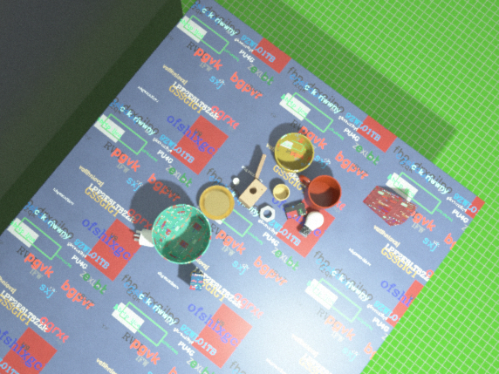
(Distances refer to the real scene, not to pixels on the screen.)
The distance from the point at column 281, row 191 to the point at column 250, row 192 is 3.7 inches.
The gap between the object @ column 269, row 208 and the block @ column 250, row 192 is 0.9 inches.
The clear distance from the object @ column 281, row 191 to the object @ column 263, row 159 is 2.0 inches.
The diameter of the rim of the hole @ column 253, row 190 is 0.8 inches.
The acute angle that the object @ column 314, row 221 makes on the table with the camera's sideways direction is 51°.
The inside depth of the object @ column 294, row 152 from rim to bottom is 1.8 inches.
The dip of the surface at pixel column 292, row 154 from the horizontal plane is 0°.
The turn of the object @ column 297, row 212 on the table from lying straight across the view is 17°.
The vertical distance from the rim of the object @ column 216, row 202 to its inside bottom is 0.8 inches.
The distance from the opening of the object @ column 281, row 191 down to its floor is 1.2 inches.
